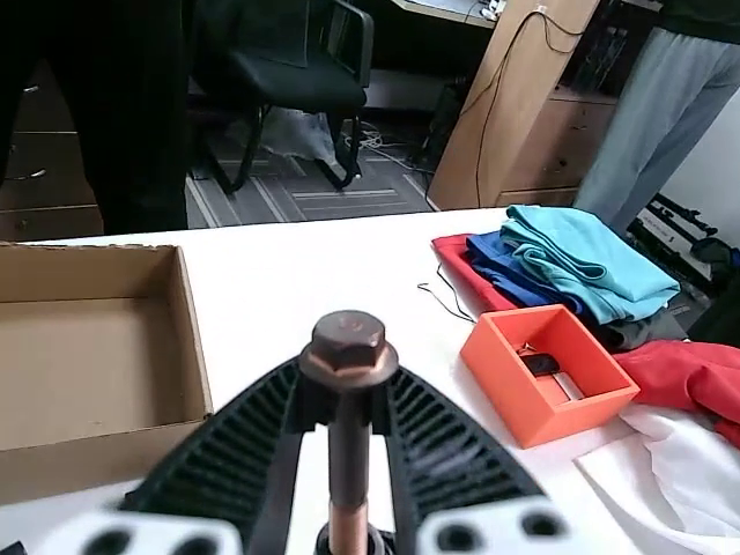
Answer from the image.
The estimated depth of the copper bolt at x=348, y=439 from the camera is 12.9 centimeters.
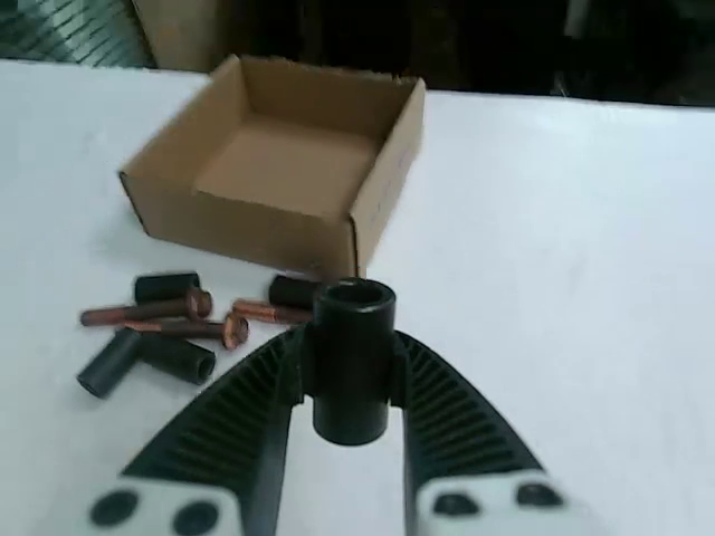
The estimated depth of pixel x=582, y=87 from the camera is 166.7 centimeters.
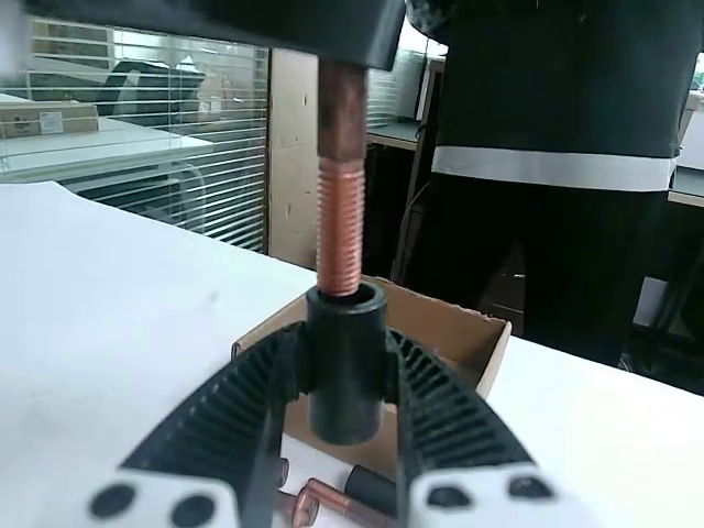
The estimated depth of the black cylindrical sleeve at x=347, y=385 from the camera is 12.7 centimeters.
